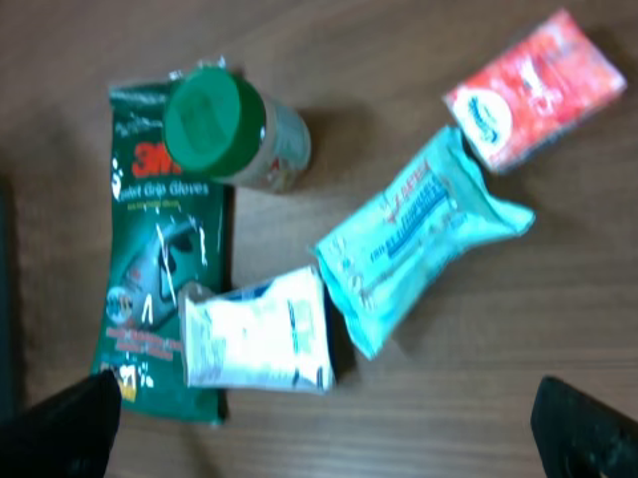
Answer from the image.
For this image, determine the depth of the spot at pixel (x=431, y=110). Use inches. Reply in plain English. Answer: From where the picture was taken, the spot at pixel (x=431, y=110) is about 11 in away.
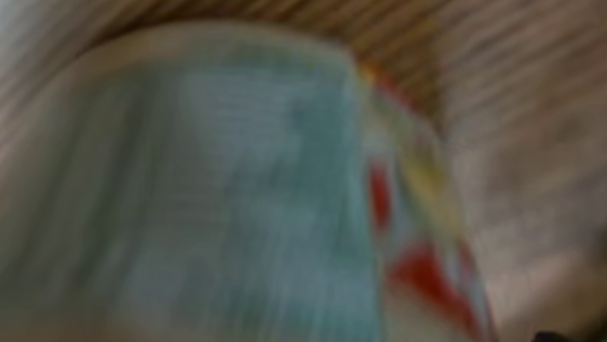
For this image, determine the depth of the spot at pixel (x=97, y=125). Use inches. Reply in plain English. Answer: From where the picture was taken, the spot at pixel (x=97, y=125) is about 3 in away.
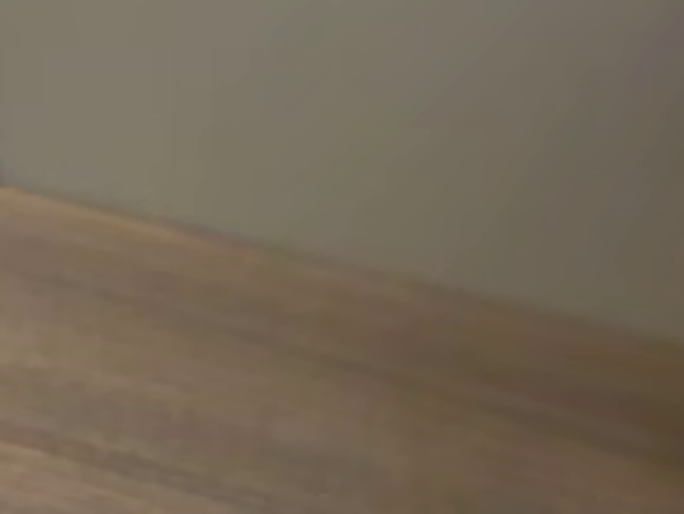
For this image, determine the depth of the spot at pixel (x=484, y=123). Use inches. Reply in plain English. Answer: From where the picture was taken, the spot at pixel (x=484, y=123) is about 25 in away.
